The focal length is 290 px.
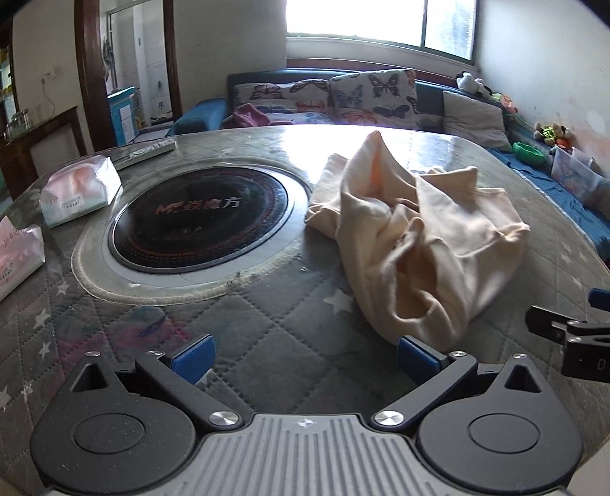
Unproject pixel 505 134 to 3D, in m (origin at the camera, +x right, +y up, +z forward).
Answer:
(1.535, 1.021, 1.600)

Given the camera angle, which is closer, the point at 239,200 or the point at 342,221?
the point at 342,221

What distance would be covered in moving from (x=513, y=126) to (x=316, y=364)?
258.3cm

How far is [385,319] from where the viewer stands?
173 mm

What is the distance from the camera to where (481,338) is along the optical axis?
0.190 m

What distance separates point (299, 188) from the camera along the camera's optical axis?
356 mm

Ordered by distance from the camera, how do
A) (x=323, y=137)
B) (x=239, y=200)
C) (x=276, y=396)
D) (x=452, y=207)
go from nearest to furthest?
(x=276, y=396) → (x=452, y=207) → (x=239, y=200) → (x=323, y=137)

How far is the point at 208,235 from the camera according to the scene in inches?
11.19

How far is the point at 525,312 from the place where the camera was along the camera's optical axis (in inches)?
8.12

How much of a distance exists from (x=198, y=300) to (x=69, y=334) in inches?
5.27

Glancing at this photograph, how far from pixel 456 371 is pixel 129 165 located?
1.922 ft

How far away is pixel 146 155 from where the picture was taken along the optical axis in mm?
456

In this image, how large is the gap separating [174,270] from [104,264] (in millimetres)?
94

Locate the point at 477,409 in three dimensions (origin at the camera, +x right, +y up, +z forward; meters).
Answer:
(0.044, -0.037, 0.057)

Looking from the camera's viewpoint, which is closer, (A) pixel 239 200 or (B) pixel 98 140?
(A) pixel 239 200

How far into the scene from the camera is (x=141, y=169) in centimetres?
42.4

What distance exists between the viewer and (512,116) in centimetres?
163.3

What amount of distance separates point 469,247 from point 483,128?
6.829 ft

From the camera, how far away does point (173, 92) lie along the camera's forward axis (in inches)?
61.96

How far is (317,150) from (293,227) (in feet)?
0.765

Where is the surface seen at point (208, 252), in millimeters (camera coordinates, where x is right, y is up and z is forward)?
(-95, 14, 264)

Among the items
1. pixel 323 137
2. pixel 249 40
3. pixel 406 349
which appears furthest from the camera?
pixel 249 40
